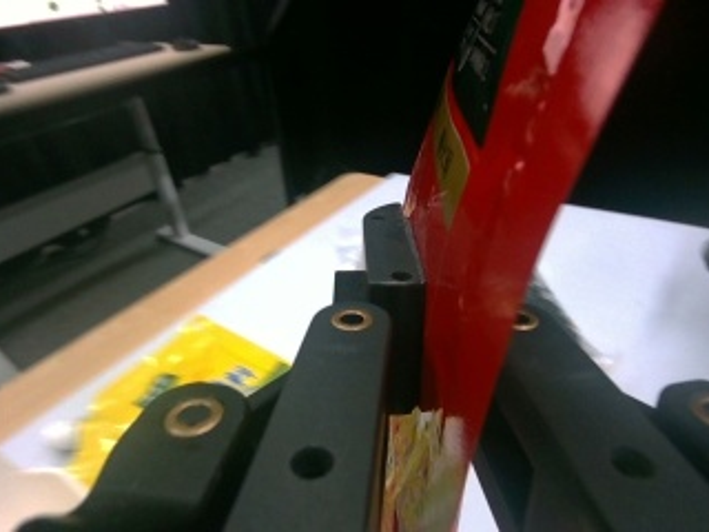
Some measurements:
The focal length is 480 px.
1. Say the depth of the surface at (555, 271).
about 466 mm
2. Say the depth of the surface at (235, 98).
about 2561 mm
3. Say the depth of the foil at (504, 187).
about 58 mm
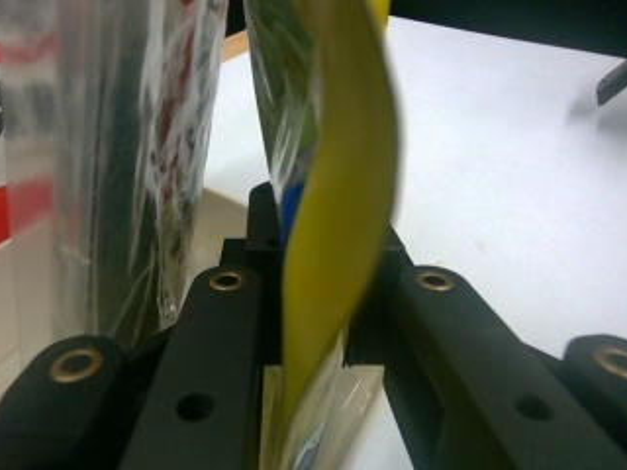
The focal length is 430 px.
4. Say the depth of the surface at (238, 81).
about 462 mm
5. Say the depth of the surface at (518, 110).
about 440 mm
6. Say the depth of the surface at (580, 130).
about 416 mm
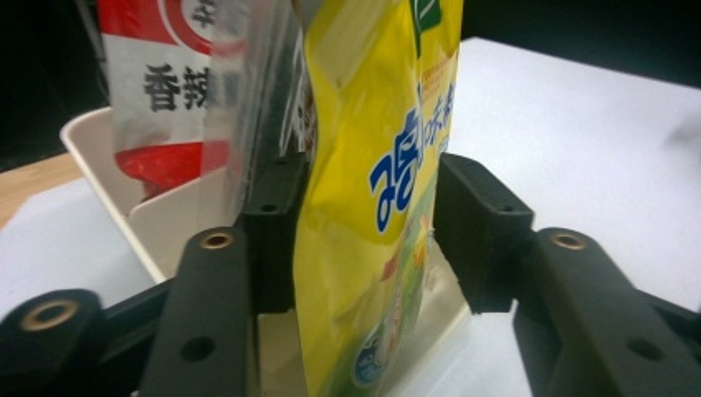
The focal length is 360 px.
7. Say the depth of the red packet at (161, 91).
about 207 mm
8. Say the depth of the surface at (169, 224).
about 218 mm
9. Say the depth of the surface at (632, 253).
about 261 mm
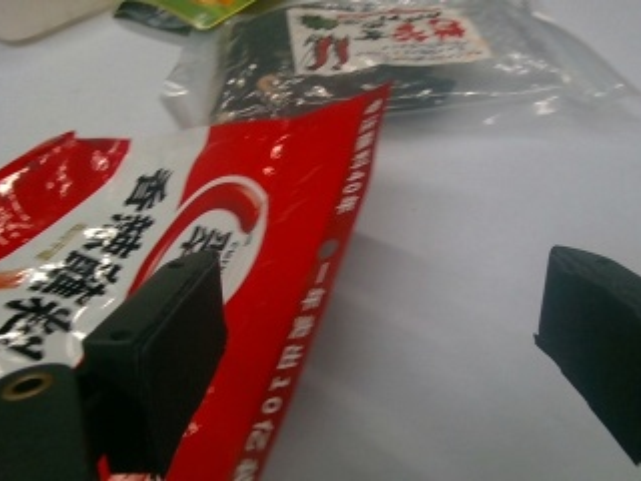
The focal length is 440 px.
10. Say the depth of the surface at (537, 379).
about 153 mm
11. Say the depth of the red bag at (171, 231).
about 206 mm
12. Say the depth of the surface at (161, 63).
about 347 mm
